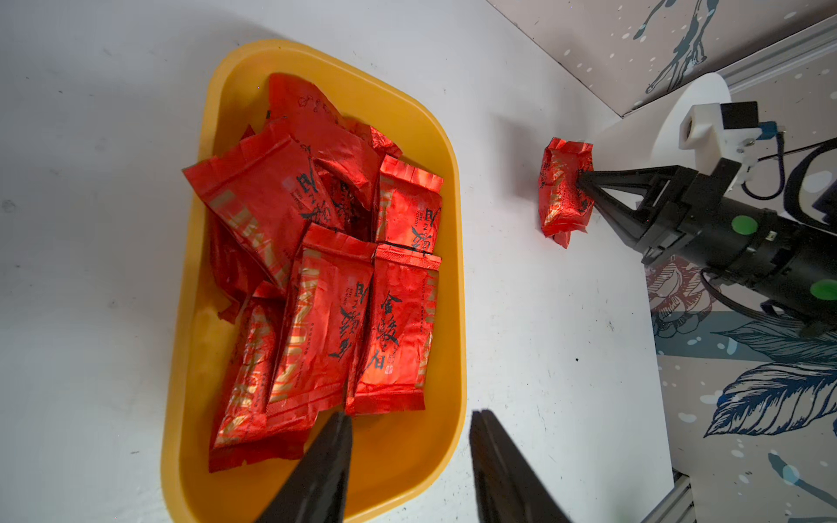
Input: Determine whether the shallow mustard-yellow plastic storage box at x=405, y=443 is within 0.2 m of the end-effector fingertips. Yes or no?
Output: Yes
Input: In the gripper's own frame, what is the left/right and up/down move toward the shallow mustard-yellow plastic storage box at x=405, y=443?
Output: Left: 0.006 m / down: 0.114 m
